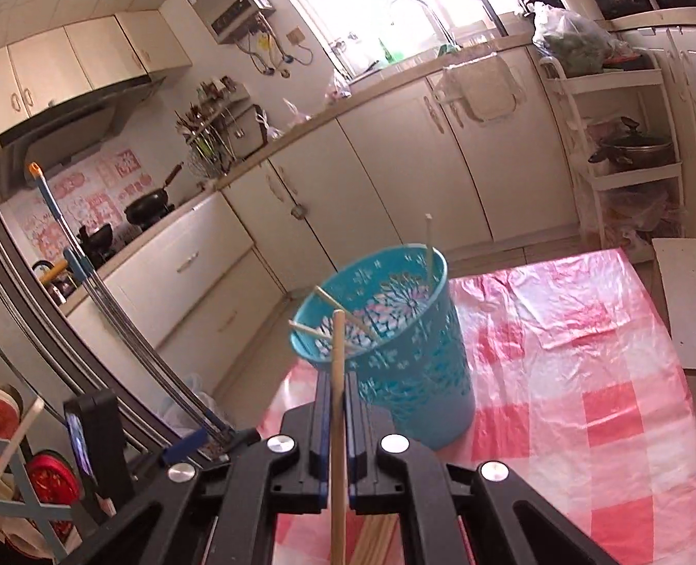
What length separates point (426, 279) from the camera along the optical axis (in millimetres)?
273

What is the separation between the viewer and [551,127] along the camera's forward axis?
2.633ft

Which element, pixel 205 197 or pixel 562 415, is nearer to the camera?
pixel 562 415

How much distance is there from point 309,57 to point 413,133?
35.23 inches

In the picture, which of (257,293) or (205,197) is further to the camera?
(257,293)

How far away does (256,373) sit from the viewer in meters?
1.35

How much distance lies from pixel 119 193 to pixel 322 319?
187.0 cm

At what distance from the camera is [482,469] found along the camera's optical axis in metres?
0.06

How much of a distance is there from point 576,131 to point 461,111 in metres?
0.39

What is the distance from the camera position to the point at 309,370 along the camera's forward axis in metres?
0.46

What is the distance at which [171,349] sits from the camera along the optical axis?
110.0 centimetres

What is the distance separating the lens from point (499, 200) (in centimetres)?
104.4

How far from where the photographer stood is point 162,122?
1728mm

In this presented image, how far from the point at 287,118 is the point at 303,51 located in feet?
1.42

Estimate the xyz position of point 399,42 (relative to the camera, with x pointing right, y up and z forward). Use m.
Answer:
(0.269, 1.230, 1.260)

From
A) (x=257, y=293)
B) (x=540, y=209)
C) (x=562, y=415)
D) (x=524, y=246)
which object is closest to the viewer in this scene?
(x=562, y=415)

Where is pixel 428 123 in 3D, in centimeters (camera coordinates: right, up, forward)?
(27.8, 55.4, 97.6)

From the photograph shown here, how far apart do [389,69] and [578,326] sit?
1.56 m

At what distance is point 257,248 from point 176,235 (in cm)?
48.2

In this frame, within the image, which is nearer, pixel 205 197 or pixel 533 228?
pixel 533 228

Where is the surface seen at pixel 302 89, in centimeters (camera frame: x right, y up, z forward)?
(-24.1, 107.3, 151.2)

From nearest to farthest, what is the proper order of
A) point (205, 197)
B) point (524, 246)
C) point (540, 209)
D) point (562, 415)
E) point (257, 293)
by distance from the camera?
point (562, 415) < point (540, 209) < point (524, 246) < point (205, 197) < point (257, 293)

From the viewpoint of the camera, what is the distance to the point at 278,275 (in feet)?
5.53
